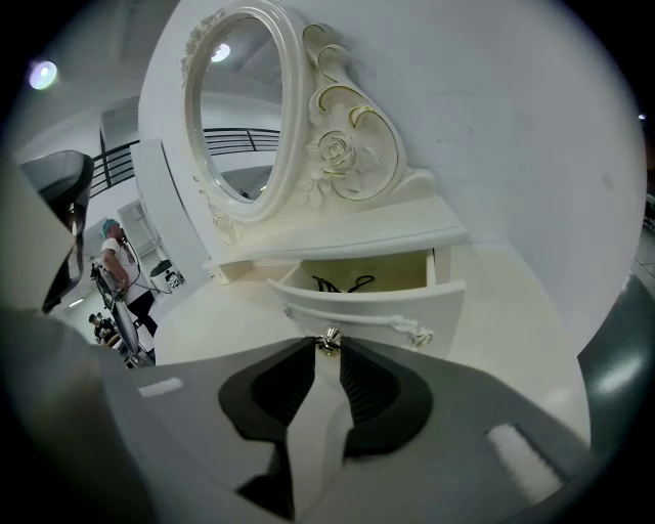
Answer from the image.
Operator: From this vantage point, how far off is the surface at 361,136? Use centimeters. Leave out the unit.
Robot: 17.7
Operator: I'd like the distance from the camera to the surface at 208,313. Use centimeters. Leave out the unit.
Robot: 32.8
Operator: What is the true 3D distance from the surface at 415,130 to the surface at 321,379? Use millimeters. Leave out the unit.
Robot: 325
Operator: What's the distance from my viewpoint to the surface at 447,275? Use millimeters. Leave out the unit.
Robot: 116
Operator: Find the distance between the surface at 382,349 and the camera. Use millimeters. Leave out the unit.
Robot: 84
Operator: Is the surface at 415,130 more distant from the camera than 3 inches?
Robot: Yep
